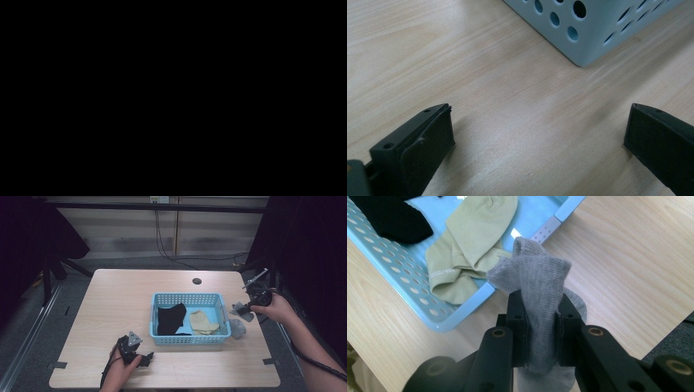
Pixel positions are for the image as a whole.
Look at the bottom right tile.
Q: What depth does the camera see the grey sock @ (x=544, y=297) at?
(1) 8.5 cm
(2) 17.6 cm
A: 1
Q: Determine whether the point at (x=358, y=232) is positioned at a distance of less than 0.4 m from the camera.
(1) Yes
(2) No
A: 1
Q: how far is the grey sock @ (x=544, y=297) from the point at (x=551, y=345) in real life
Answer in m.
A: 0.024 m
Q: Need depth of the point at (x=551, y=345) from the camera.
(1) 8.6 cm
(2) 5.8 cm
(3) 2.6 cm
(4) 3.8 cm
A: 1
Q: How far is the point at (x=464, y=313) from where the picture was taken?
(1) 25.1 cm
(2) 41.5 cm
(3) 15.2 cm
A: 3
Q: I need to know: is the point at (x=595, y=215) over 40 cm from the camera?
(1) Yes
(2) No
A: 2
